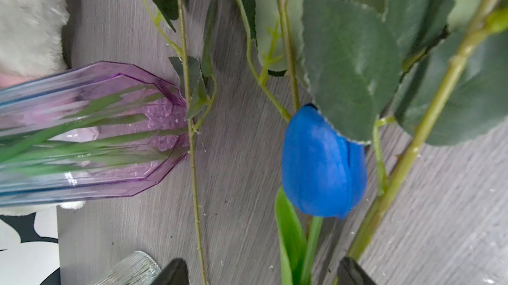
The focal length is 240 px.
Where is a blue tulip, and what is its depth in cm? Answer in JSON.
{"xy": [322, 160], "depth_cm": 8.4}
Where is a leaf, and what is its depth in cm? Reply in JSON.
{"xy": [498, 75], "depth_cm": 6.8}
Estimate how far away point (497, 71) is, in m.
0.068
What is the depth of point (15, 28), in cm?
20.5
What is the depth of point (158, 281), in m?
0.079
